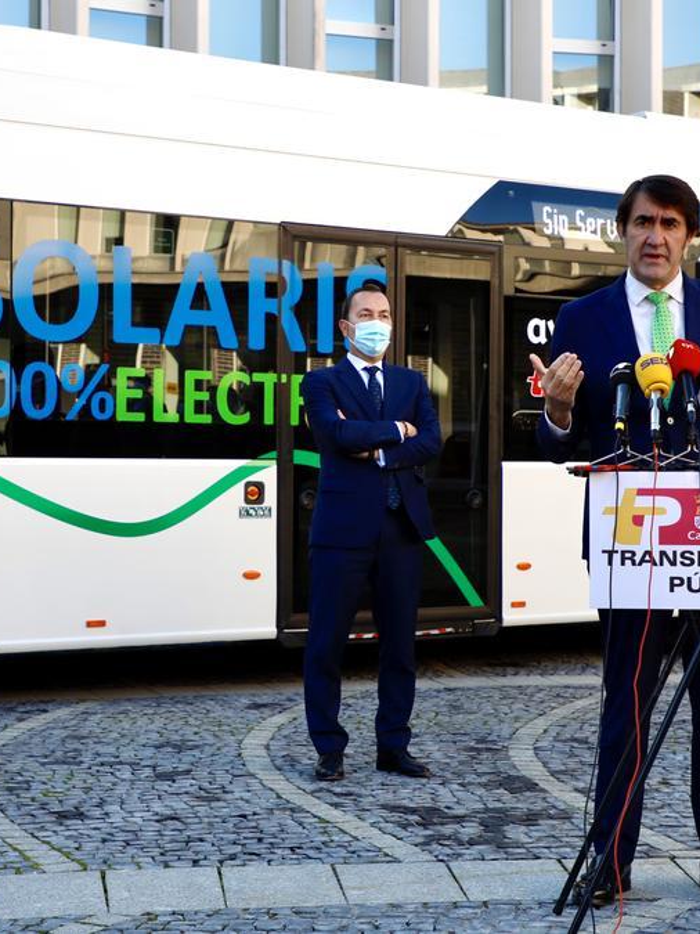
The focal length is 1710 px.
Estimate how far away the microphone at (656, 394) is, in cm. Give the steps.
Edges: (635, 361), (659, 446)
Real size across the view ≈ 21.0 cm
Size in the image = √((659 - 635)² + (446 - 361)²) = 88 px
Depth = focal length · real size / size in the image = 1710 · 21.0 / 88 = 408.1 cm
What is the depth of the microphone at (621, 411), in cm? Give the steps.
Edges: (621, 362), (626, 447)
Real size across the view ≈ 21.1 cm
Size in the image = √((626 - 621)² + (447 - 362)²) = 85 px
Depth = focal length · real size / size in the image = 1710 · 21.1 / 85 = 424.5 cm
